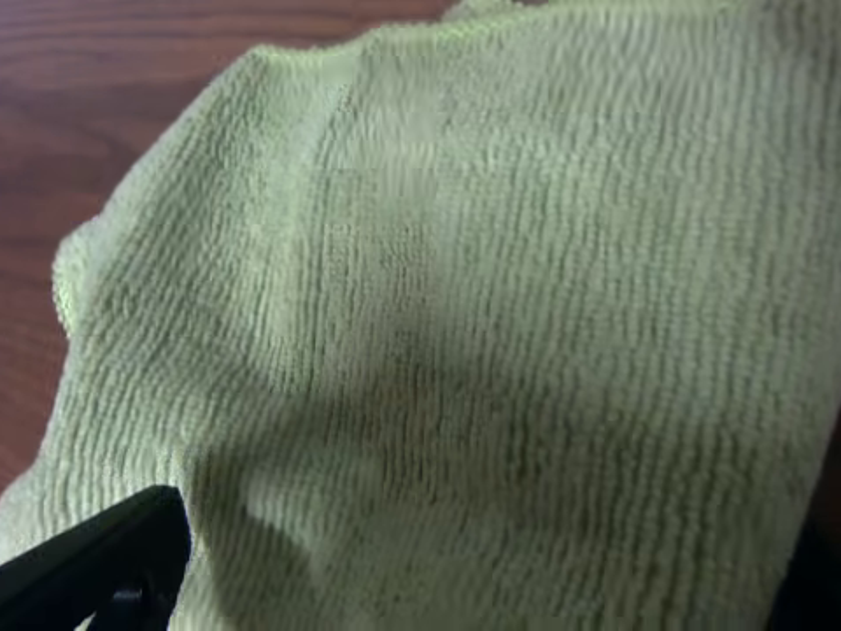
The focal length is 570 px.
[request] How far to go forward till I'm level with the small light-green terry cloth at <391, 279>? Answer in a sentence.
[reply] Only counting the approach direction, the small light-green terry cloth at <391, 279> is forward of the fingertip plane by 3.2 centimetres.
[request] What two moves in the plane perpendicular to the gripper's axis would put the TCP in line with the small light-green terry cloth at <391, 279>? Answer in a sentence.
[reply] It's 0.9 centimetres to the left and 3.0 centimetres up in the gripper's frame.
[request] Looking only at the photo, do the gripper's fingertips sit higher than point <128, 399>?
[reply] No.
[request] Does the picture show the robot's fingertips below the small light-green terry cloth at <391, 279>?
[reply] Yes.
